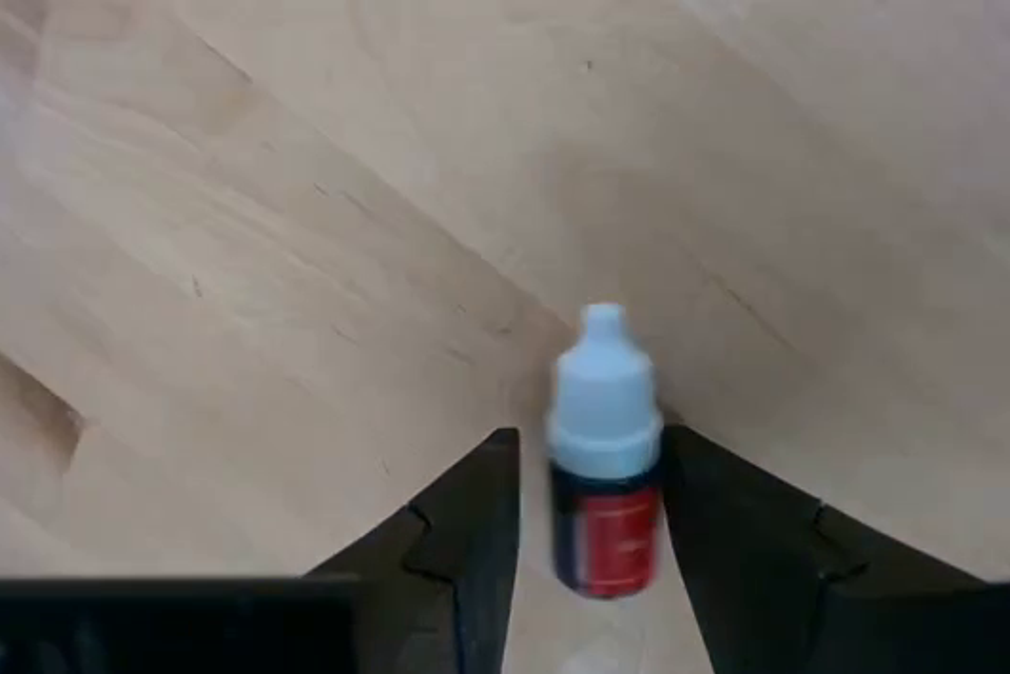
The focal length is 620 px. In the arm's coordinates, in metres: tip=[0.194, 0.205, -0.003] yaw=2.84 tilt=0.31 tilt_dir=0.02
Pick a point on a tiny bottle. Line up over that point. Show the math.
Tiny bottle: pixel (598, 482)
Going straight down, the gripper lands at: (588, 448)
Error right in the picture ~ 0.005 m
Error up in the picture ~ 0.005 m (measured in the arm's xy plane; from this camera angle, the point appears below the landing spot)
Picture right, in the arm's axes = (cos(yaw), sin(yaw)) = (cos(2.84), sin(2.84)) = (-0.955, 0.297)
Picture up, in the arm's axes = (-sin(yaw), cos(yaw)) = (-0.297, -0.955)
Move = error right * picture right + error up * picture up = 0.005 * (-0.955, 0.297) + 0.005 * (-0.297, -0.955) = (-0.006, -0.003) m
Target = tip + move = (0.194, 0.205) + (-0.006, -0.003) = (0.188, 0.202) m
Length of the move = sqrt((-0.006)**2 + (-0.003)**2) = 0.007 m
Lined up before the move (within 0.02 m)? 0.007 < 0.02, so yes
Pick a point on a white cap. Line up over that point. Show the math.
White cap: pixel (598, 389)
Going straight down, the gripper lands at: (588, 448)
Error right in the picture ~ 0.003 m
Error up in the picture ~ 0.019 m
Picture right, in the arm's axes = (cos(yaw), sin(yaw)) = (cos(2.84), sin(2.84)) = (-0.955, 0.297)
Picture up, in the arm's axes = (-sin(yaw), cos(yaw)) = (-0.297, -0.955)
Move = error right * picture right + error up * picture up = 0.003 * (-0.955, 0.297) + 0.019 * (-0.297, -0.955) = (-0.009, -0.017) m
Target = tip + move = (0.194, 0.205) + (-0.009, -0.017) = (0.185, 0.188) m
Length of the move = sqrt((-0.009)**2 + (-0.017)**2) = 0.019 m
Lined up before the move (within 0.02 m)? 0.019 < 0.02, so yes
